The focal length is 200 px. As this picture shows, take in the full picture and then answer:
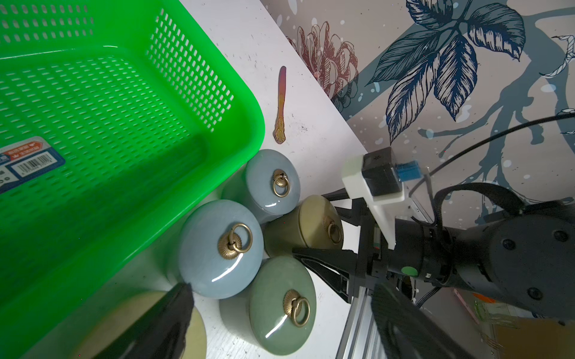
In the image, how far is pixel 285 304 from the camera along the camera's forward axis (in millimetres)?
188

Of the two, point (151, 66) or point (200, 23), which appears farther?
point (200, 23)

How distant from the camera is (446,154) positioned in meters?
0.576

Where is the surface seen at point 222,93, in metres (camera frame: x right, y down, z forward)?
(-0.078, -0.099, 0.259)

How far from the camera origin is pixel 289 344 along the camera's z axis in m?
0.182

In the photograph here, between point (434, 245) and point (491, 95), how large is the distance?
1.602ft

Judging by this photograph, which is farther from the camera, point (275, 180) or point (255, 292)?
point (275, 180)

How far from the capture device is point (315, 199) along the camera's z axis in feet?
0.856

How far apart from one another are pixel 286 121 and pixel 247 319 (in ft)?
1.151

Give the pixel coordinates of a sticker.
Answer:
(28, 161)

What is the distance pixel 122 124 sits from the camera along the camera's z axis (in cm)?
24.7

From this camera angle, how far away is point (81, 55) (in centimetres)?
24.5

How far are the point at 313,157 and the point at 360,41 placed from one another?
356 millimetres

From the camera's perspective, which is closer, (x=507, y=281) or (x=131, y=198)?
(x=507, y=281)

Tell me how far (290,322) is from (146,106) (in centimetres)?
29.9

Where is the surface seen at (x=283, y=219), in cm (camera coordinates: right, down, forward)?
(-0.1, 5.2, 25.5)

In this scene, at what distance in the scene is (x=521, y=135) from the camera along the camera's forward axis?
475 millimetres

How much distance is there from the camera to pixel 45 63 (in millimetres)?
223
